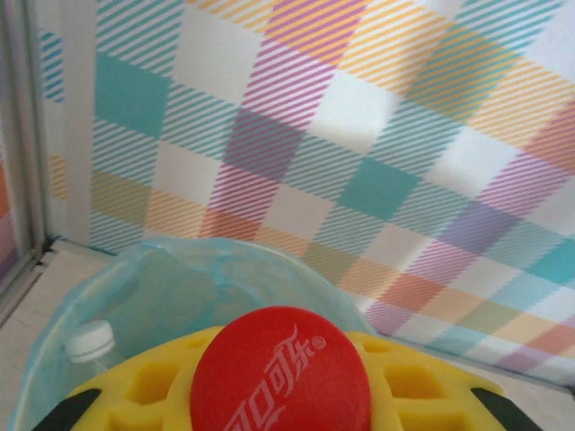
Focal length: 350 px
Distance from the bottle at pixel 280,373 to pixel 462,250?
Answer:
approx 0.583 metres
Distance from pixel 195,88 to pixel 241,101?
Answer:
approx 0.057 metres
Distance from pixel 397,17 to pixel 127,148?
Answer:
approx 0.373 metres
